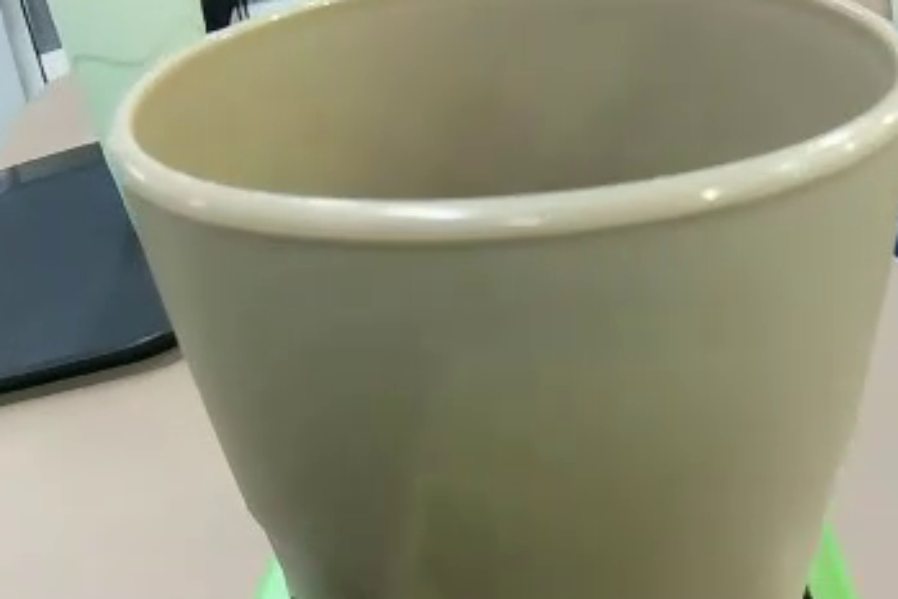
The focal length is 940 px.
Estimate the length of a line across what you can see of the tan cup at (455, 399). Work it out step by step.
Physical span: about 5.9 cm
Edges: (197, 381), (849, 427)
Span in pixels = sqrt((849 - 197)^2 + (427 - 381)^2) = 654 px
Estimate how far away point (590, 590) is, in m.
0.078
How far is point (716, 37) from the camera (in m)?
0.109
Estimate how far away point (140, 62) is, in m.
0.448
